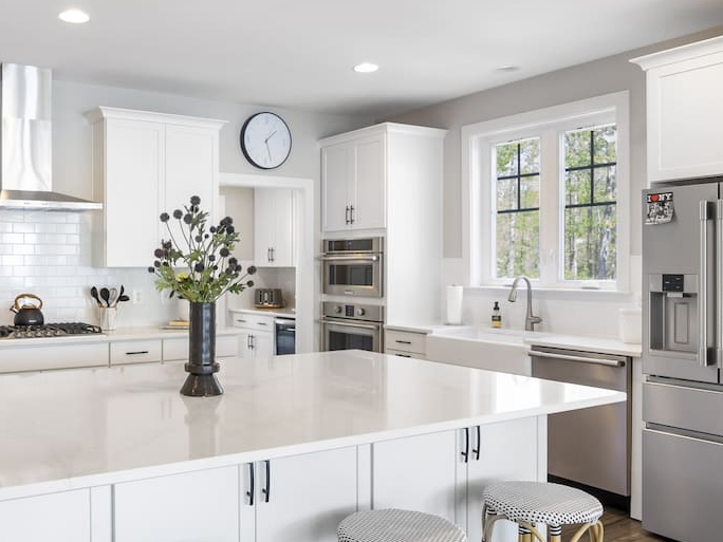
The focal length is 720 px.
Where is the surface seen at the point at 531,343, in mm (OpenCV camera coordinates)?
(960, 432, 4489)

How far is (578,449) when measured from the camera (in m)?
4.39

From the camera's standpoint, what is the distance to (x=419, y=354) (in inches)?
205

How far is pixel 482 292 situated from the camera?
554cm

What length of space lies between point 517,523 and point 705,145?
222cm

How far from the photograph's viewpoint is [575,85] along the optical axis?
4.93 metres

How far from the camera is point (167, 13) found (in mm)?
3509

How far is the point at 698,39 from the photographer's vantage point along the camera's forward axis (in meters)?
4.41

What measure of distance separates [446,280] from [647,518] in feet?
7.66

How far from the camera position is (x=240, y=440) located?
5.96 feet

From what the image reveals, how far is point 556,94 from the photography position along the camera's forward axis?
16.5 ft

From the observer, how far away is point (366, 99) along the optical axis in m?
5.71

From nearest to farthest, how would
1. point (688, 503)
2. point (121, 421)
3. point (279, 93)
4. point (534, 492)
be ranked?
point (121, 421), point (534, 492), point (688, 503), point (279, 93)

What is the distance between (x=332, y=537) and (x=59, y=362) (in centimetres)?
255

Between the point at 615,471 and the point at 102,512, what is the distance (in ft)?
10.5

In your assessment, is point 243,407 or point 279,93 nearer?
point 243,407

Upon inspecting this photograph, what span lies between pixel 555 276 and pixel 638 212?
0.72 m

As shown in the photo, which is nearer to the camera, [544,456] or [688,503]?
[544,456]

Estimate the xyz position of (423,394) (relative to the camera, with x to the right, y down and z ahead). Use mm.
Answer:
(195, 426, 2549)

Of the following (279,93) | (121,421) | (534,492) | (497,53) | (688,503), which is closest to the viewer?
(121,421)

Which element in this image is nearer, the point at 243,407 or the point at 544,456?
the point at 243,407

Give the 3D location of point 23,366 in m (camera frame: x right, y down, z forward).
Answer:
(-1.99, 0.56, 3.97)

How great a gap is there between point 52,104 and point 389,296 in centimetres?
276
